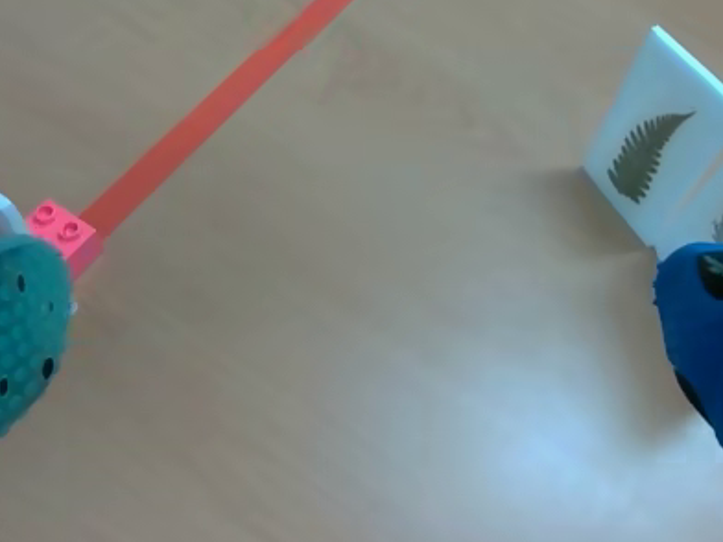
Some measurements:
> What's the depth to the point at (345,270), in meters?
Approximately 0.388 m
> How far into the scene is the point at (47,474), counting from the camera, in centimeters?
Approximately 33.3 cm
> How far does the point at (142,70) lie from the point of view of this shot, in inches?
Approximately 17.5 in
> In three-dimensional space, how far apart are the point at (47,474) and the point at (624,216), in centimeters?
Approximately 32.7 cm
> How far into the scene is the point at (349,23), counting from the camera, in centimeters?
Approximately 47.5 cm
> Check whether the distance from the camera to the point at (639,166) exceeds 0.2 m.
Yes
